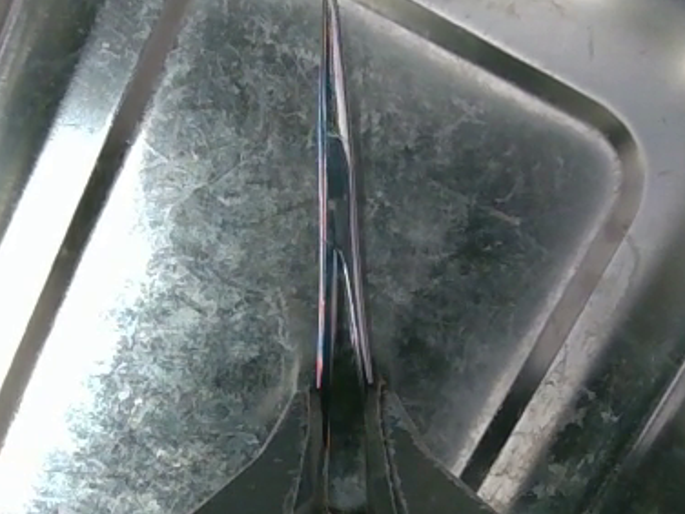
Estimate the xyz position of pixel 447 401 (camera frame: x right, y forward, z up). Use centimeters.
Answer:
(2.1, 15.6, -2.9)

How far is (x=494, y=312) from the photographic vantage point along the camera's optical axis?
154mm

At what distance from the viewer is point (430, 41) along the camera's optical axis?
14.7 cm

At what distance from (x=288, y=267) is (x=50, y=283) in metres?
0.05

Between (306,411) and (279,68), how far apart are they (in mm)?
63

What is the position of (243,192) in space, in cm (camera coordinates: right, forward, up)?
(-1.9, 15.0, 1.2)

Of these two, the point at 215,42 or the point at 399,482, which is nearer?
the point at 399,482

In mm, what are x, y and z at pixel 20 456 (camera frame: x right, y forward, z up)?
(-65, 158, -41)

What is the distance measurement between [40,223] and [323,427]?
71 mm

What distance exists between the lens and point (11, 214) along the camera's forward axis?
15.2 cm

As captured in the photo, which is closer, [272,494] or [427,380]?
[272,494]

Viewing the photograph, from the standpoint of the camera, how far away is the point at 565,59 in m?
0.15

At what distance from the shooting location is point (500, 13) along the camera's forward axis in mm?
146

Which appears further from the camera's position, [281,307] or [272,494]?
[281,307]

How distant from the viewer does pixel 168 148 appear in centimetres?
14.9

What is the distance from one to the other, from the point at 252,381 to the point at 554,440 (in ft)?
0.21

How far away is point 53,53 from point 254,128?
0.04 meters

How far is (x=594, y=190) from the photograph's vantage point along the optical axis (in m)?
0.15

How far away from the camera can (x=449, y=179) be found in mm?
150

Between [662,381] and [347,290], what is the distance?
67mm

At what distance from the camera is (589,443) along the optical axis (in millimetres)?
158
